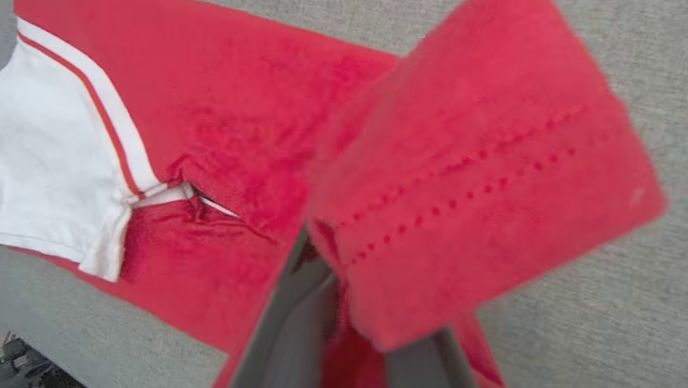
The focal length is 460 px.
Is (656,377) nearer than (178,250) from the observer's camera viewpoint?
Yes

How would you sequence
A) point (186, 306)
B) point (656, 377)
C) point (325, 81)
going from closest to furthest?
point (656, 377) < point (325, 81) < point (186, 306)

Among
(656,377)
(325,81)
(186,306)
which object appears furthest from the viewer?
(186,306)

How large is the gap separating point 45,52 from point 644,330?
12.35 inches

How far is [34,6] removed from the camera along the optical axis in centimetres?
25.2

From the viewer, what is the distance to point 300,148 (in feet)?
0.66

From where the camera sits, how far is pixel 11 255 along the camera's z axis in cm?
29.0

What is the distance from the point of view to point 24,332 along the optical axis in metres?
0.29

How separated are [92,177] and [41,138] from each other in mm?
48

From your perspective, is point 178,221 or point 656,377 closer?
point 656,377

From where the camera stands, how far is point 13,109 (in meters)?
0.25

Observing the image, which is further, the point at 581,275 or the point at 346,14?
the point at 346,14

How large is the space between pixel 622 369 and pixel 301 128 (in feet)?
0.50

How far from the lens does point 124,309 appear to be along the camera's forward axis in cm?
24.9

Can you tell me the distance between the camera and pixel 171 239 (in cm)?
22.7

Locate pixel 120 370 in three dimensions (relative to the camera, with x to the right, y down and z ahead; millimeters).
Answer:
(-122, 96, 250)

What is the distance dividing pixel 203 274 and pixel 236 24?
123 millimetres

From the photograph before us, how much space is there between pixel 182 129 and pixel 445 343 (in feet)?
0.59

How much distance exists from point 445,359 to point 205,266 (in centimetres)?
17.2

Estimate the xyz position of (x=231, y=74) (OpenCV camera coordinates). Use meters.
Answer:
(-0.054, -0.057, 0.214)

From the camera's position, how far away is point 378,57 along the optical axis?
0.641 ft

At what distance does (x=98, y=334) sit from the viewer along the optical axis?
257 mm

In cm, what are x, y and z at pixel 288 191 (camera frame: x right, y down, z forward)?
(-2.4, -0.1, 20.0)
